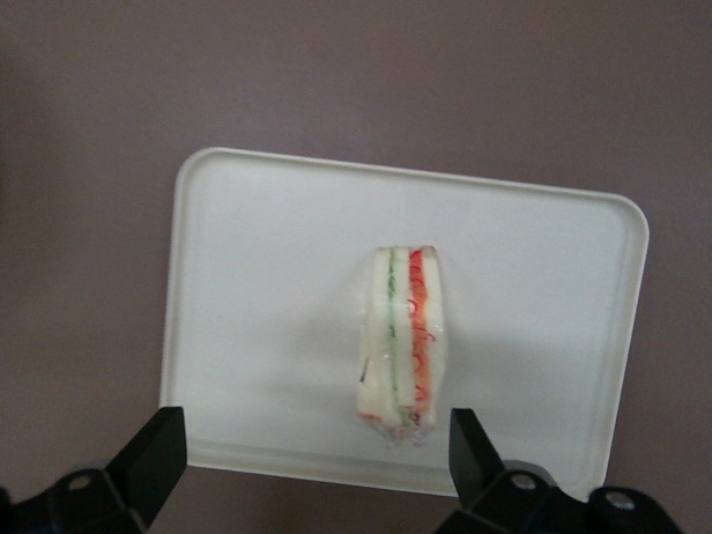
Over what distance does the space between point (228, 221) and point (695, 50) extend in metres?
0.392

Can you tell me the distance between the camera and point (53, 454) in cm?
38.8

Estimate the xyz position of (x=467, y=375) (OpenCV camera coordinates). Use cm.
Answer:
(9.4, 9.1, 37.5)

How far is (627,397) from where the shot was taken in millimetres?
376

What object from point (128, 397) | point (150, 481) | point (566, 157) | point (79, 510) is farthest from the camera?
point (128, 397)

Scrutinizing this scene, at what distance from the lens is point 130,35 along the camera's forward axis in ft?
1.172

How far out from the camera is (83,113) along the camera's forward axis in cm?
36.3

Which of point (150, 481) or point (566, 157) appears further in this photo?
point (566, 157)

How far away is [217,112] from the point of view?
1.186 ft

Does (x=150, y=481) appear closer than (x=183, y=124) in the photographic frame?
Yes

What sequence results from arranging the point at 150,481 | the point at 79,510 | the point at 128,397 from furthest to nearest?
the point at 128,397 → the point at 150,481 → the point at 79,510

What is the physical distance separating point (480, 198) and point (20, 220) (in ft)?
1.249

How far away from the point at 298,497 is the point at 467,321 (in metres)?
0.212

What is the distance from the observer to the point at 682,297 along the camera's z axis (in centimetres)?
36.8

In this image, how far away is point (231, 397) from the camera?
0.380 meters

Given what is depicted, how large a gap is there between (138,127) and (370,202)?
199 mm

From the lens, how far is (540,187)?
35.9 cm

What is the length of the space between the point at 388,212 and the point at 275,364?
15.9 cm

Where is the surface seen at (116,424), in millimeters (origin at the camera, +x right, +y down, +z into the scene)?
(-208, 137, 385)

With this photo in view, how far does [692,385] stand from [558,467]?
0.131 metres

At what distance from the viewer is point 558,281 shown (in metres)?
0.367

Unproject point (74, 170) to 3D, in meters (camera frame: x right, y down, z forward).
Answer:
(-0.232, -0.080, 0.367)
